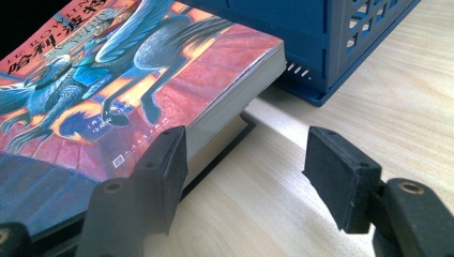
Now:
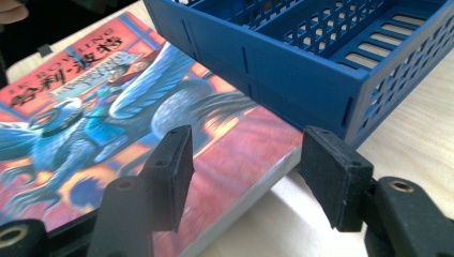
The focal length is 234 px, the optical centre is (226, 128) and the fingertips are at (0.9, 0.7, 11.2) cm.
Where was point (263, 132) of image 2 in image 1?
[238, 44]
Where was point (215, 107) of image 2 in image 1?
[193, 34]
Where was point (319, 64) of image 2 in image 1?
out of view
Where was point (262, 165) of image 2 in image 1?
[237, 70]
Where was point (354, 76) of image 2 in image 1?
out of view
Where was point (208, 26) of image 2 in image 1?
out of view
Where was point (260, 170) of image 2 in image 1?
[234, 75]
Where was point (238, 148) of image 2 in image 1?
[214, 62]
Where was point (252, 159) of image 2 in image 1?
[227, 67]
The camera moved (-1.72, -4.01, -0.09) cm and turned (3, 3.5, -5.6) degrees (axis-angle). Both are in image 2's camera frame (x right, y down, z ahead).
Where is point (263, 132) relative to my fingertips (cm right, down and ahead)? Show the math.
Match in image 1: (238, 44)
Lens distortion: small
Without the rotation = (238, 44) rotated by (-3, -3.5, 5.6) degrees = (231, 59)
Disparity in y = 59 − 132 = -73 px
Pixels from centre = 59 − 128 = -69 px
Depth = (focal length × move down − pixels from centre × move ahead) / disparity = (234 × (-4.01) − (-69) × (-0.09)) / (-73) = (-938.34 − 6.21) / (-73) = -944.55 / (-73) = 12.9 cm
Right of the camera = (x − centre x) × depth / focal length = (263 − 226) × 12.9 / 234 = 2.0 cm
Down from the camera = (y − centre y) × depth / focal length = (132 − 128) × 12.9 / 234 = 0.2 cm
From the fingertips = (right, down, depth) − fingertips = (2.0, 0.2, 12.9) − (0.9, 0.7, 11.2) = (1.1, -0.5, 1.7) cm
If I closed now, would that point be between the fingertips? no
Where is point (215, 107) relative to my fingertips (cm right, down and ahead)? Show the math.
Match in image 1: (193, 34)
Lens distortion: small
Without the rotation = (193, 34) rotated by (-3, -3.5, 5.6) degrees = (188, 44)
Disparity in y = 44 − 107 = -63 px
Pixels from centre = 44 − 128 = -84 px
Depth = (focal length × move down − pixels from centre × move ahead) / disparity = (234 × (-4.01) − (-84) × (-0.09)) / (-63) = (-938.34 − 7.56) / (-63) = -945.9 / (-63) = 15.0 cm
Right of the camera = (x − centre x) × depth / focal length = (215 − 226) × 15.0 / 234 = -0.7 cm
Down from the camera = (y − centre y) × depth / focal length = (107 − 128) × 15.0 / 234 = -1.3 cm
From the fingertips = (right, down, depth) − fingertips = (-0.7, -1.3, 15.0) − (0.9, 0.7, 11.2) = (-1.6, -2.0, 3.8) cm
If I closed now, would that point be between the fingertips? no
